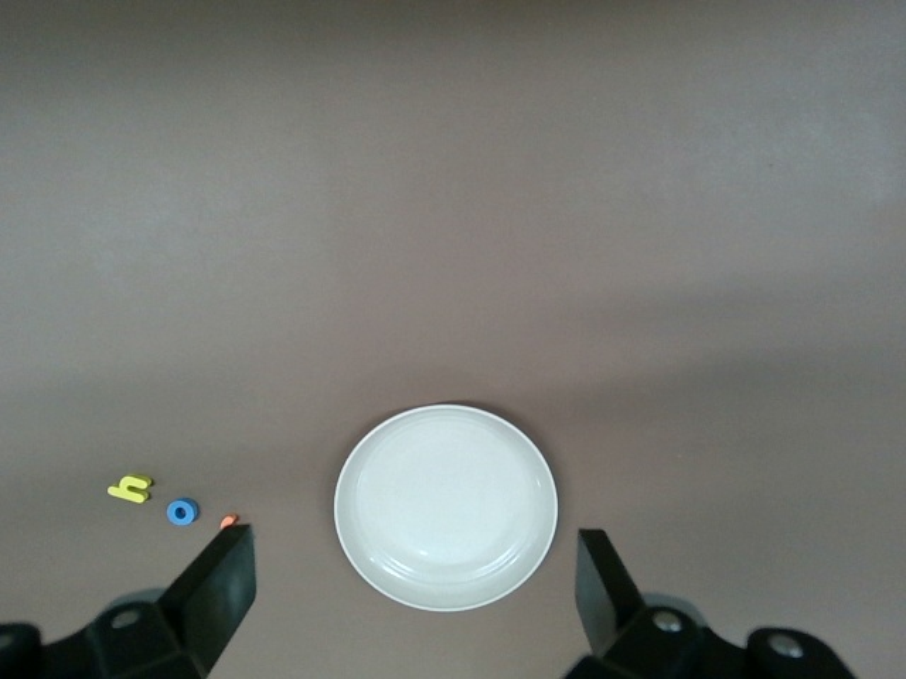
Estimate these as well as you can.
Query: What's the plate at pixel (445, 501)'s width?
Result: 20 cm.
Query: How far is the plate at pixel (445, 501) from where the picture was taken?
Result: 51 cm.
